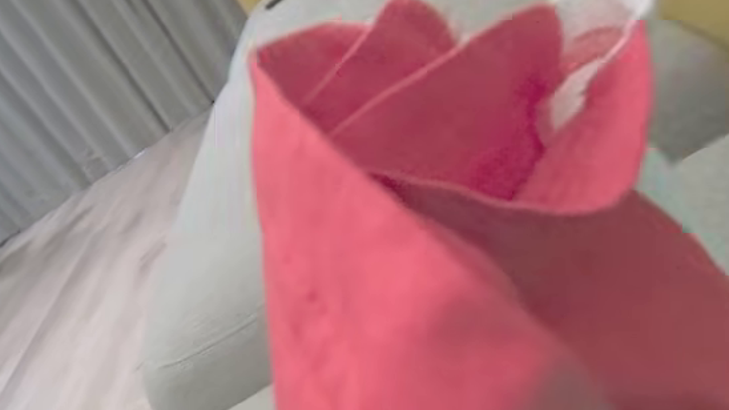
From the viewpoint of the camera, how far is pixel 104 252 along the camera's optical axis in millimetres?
2402

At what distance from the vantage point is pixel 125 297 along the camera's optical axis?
1848 mm

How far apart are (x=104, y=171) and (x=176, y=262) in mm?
3425

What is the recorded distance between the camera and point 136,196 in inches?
114.06

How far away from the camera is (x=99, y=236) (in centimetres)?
267.3

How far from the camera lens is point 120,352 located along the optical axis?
5.018 ft

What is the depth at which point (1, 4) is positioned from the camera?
3.480 m

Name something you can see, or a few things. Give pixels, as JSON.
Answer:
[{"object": "cloth", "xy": [448, 273]}]

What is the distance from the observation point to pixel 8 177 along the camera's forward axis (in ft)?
12.402

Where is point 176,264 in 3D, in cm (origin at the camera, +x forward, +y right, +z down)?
(67.2, -19.4, 6.1)

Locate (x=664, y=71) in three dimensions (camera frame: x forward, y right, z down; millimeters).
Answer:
(516, 220, -96)

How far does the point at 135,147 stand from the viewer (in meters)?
3.802
